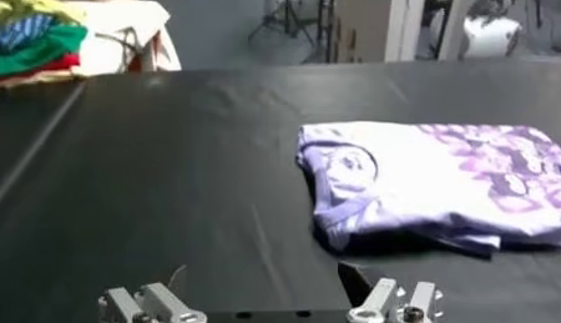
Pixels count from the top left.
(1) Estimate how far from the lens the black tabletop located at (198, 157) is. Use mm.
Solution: 498 mm
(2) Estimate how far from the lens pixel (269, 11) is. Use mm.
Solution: 3890 mm
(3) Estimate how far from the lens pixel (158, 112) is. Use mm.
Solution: 596 mm
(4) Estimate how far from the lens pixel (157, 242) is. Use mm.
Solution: 375 mm
